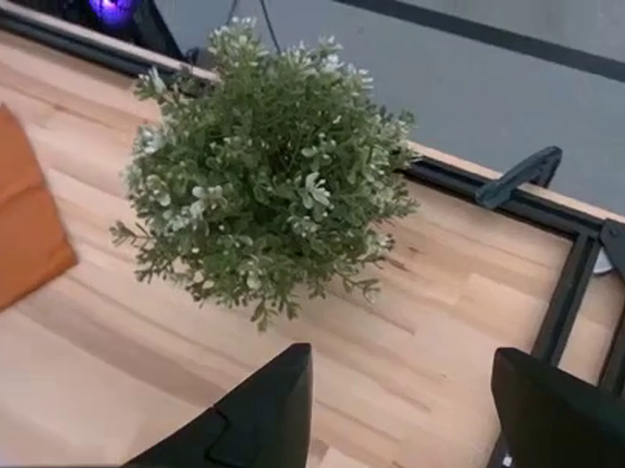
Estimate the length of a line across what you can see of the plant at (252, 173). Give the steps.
True span: about 17.7 cm
Edges: (134, 147), (412, 210)
Apparent span = sqrt((412 - 134)^2 + (210 - 147)^2) = 285 px
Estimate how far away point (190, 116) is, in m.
0.276
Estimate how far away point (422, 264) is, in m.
0.451
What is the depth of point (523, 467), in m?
0.094
